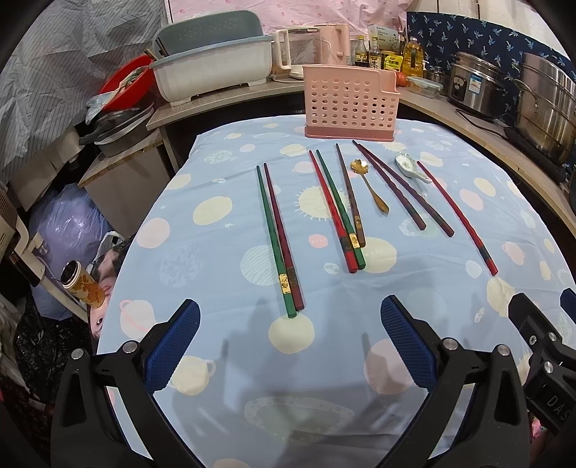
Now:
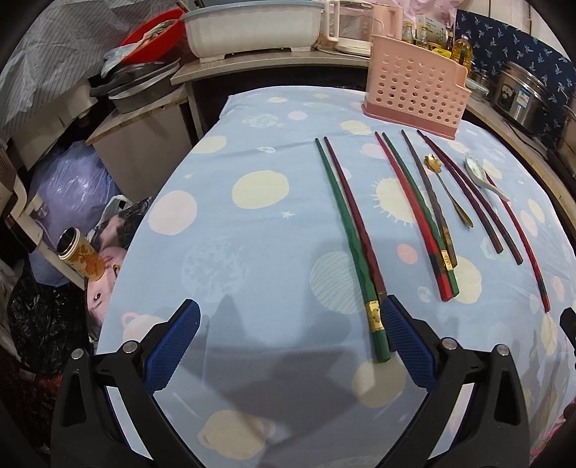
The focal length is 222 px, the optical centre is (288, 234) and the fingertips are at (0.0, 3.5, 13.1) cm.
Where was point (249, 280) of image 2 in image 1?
[202, 270]
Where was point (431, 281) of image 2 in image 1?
[339, 259]
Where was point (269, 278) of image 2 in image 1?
[214, 267]
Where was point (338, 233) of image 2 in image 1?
[264, 233]
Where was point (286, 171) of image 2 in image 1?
[231, 195]
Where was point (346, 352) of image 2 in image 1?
[263, 311]
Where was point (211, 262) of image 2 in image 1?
[178, 262]
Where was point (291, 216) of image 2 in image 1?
[231, 226]
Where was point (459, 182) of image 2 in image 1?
[385, 178]
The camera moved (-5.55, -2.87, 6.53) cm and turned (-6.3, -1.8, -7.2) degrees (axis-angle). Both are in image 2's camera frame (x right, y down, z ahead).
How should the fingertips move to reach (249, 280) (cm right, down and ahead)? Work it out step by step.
Same point in image 1: (202, 270)
Lens distortion: small
Without the rotation = (202, 270) rotated by (6.3, 1.8, 7.2) degrees = (208, 235)
Disparity in y = 235 - 280 = -45 px
Pixels from centre = 235 - 234 = 1 px
Depth = (focal length × move down - pixels from centre × move ahead) / disparity = (222 × (-2.87) - 1 × 6.53) / (-45) = (-637.14 - 6.53) / (-45) = -643.67 / (-45) = 14.3 cm
Right of the camera ≈ -2.6 cm
Down from the camera ≈ 3.1 cm
Offset = (right, down, depth) - fingertips = (-2.6, 3.1, 14.3) - (0.0, 3.5, 13.1) = (-2.6, -0.4, 1.2) cm
Between the fingers? maybe
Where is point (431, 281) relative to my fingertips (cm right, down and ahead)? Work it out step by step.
Same point in image 1: (339, 259)
Lens distortion: too large to triangulate
Depth ≈ 14.0 cm
Right of the camera ≈ 10.7 cm
Down from the camera ≈ 3.6 cm
Offset = (right, down, depth) - fingertips = (10.7, 3.6, 14.0) - (0.0, 3.5, 13.1) = (10.7, 0.1, 0.9) cm
Between the fingers? no
